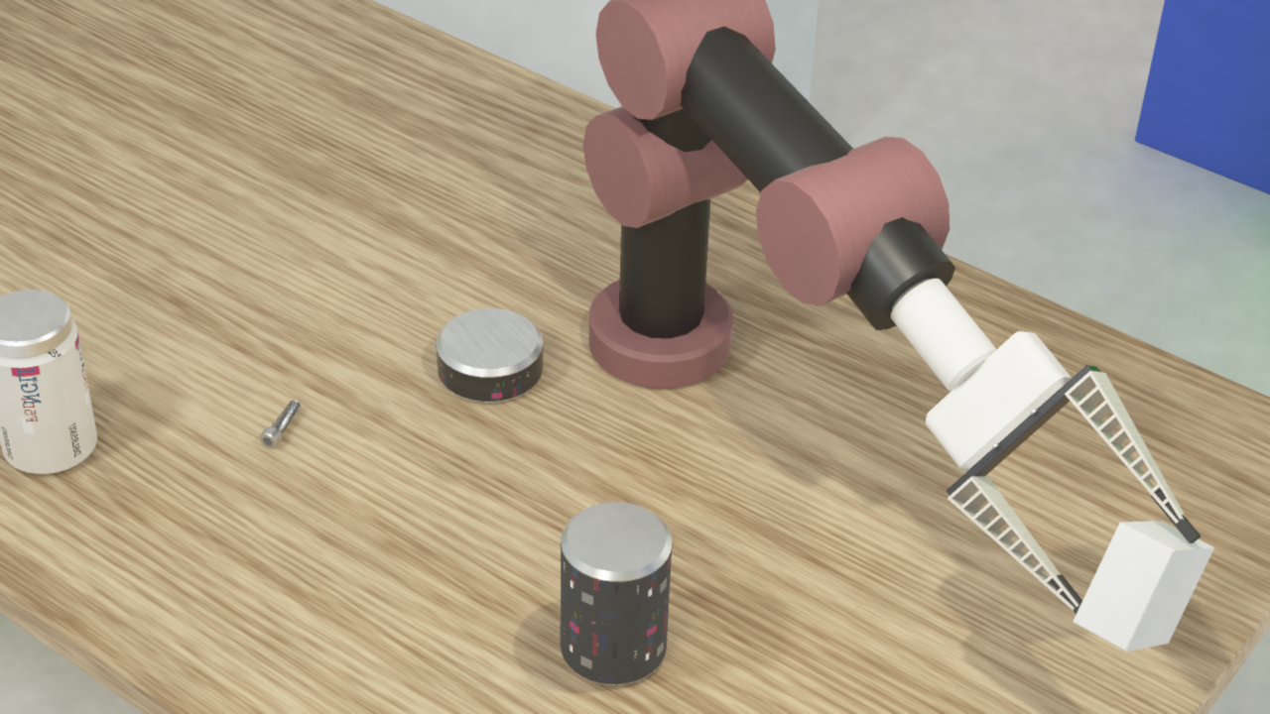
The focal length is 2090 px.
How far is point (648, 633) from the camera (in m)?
1.40
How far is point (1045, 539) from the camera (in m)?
1.55
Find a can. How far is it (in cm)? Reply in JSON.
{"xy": [614, 592], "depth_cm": 136.7}
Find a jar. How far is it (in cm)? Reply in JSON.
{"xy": [43, 385], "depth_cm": 151.7}
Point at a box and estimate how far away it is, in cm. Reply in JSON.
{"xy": [1142, 585], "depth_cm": 125.7}
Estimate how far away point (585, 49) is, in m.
2.64
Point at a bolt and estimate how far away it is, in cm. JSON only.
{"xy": [279, 425], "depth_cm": 160.9}
